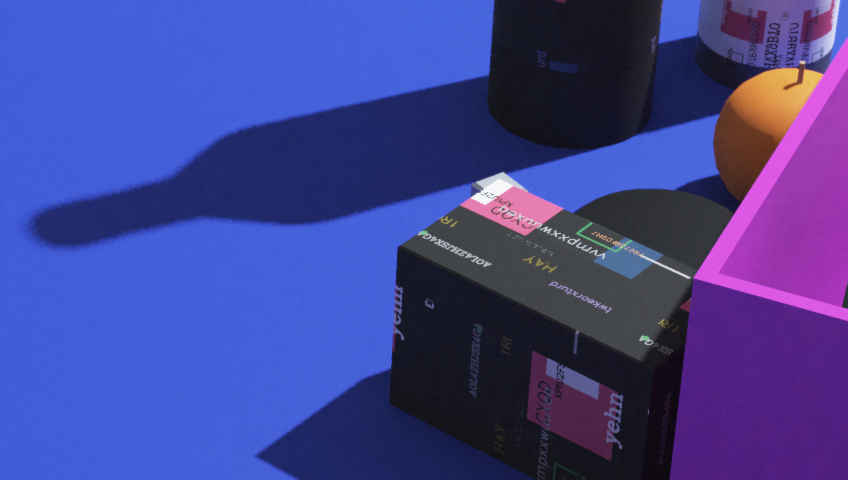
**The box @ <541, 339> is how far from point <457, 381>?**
around 0.2 ft

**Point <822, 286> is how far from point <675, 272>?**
around 0.2 ft

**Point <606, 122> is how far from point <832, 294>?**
around 0.7 ft

